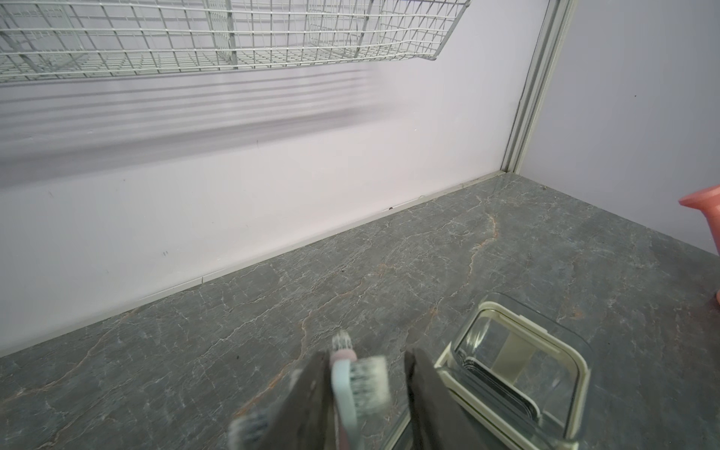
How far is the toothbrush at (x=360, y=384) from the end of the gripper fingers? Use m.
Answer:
~0.016 m
